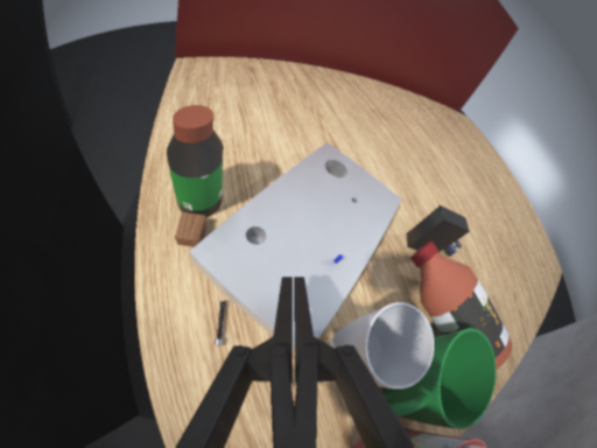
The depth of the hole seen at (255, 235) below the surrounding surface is 0.017 m.
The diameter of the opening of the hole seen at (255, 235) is 0.017 m.
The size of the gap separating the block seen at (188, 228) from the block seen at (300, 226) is 0.005 m.
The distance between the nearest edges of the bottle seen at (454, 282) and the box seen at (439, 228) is 0.010 m.
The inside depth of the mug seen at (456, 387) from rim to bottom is 0.070 m.
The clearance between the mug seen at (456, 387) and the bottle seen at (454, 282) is 0.005 m.
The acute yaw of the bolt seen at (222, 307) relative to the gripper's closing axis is 89°.
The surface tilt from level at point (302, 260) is 0°.
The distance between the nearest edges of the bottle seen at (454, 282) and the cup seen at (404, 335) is 0.055 m.
